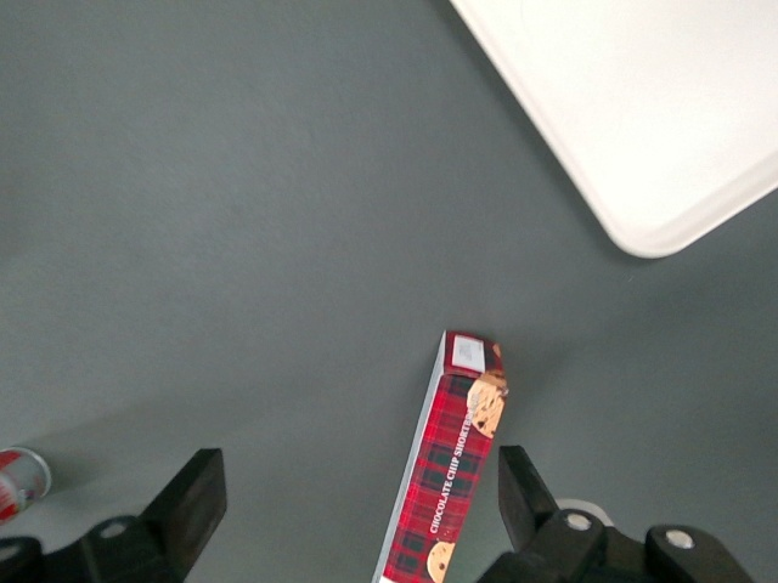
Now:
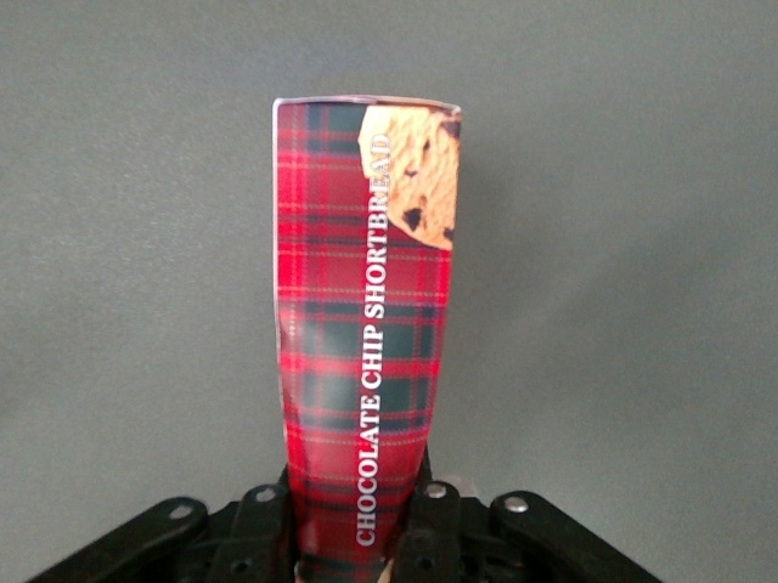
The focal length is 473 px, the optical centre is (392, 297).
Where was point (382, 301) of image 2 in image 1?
[461, 450]
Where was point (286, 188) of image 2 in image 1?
[436, 403]
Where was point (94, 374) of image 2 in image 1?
[299, 416]
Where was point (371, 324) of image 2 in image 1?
[455, 457]
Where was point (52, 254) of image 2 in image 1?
[295, 357]
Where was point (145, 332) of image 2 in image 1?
[329, 401]
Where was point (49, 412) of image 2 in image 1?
[272, 428]
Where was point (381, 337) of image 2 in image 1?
[458, 462]
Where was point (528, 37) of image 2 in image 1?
[553, 303]
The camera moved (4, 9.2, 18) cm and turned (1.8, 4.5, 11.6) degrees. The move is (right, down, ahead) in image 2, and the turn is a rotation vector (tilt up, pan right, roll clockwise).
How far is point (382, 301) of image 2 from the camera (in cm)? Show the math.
In image 1: (461, 450)
Lens distortion: small
With the camera's turn undone = (461, 450) rotated by (-1.8, -4.5, -11.6) degrees = (455, 451)
Shift in y = 451 - 301 = 150 px
Pixels from centre = 451 - 297 = 154 px
Depth = (focal length * move down - pixels from centre * move ahead) / shift = (473 * 9.2 - 154 * 18) / 150 = (4351.6 - 2772) / 150 = 1579.6 / 150 = 10.5 cm
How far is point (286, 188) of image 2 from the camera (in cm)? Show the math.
In image 1: (436, 403)
Lens distortion: small
With the camera's turn undone = (436, 403) rotated by (-1.8, -4.5, -11.6) degrees = (421, 411)
Shift in y = 411 - 188 = 223 px
Pixels from centre = 411 - 297 = 114 px
Depth = (focal length * move down - pixels from centre * move ahead) / shift = (473 * 9.2 - 114 * 18) / 223 = (4351.6 - 2052) / 223 = 2299.6 / 223 = 10.3 cm
